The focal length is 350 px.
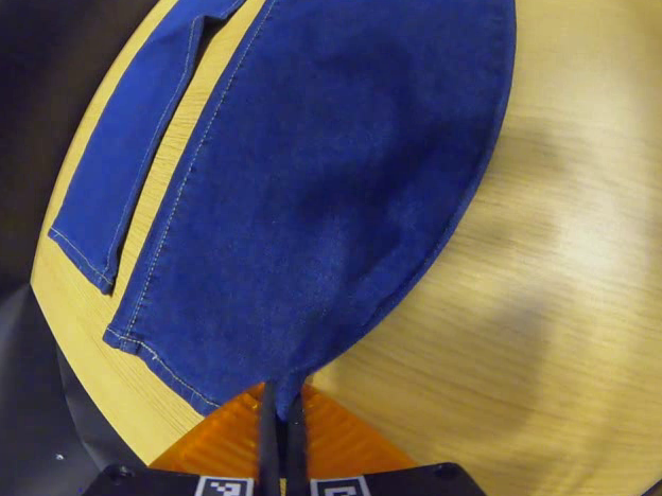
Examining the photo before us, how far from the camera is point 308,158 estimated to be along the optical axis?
164 mm

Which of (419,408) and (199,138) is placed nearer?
(419,408)

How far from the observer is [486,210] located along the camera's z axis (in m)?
0.128

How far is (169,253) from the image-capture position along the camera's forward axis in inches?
7.70

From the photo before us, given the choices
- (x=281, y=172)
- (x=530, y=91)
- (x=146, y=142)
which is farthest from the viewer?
(x=146, y=142)

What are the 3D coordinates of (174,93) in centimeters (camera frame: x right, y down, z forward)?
(-12.8, -14.8, 23.6)

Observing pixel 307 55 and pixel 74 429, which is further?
pixel 74 429

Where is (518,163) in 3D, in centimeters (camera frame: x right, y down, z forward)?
(8.0, -3.9, 12.3)

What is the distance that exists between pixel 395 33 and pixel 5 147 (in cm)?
45.4

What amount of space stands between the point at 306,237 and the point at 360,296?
0.133 feet

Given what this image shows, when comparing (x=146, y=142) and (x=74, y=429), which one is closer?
(x=146, y=142)

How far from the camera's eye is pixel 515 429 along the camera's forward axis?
0.347 feet

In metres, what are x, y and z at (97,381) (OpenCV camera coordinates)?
(-0.206, 0.142, 0.232)

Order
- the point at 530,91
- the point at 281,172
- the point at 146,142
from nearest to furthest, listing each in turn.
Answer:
1. the point at 530,91
2. the point at 281,172
3. the point at 146,142

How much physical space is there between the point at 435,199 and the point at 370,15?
137 millimetres

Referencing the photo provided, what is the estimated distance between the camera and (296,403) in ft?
0.378

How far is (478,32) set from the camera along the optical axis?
0.129 m

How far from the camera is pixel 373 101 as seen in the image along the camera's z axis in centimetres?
15.2

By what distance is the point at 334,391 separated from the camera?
14.3 centimetres

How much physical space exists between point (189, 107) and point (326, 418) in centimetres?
25.3

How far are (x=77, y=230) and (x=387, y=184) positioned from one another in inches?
12.47

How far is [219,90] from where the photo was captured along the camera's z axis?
0.198m

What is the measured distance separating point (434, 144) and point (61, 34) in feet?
1.572
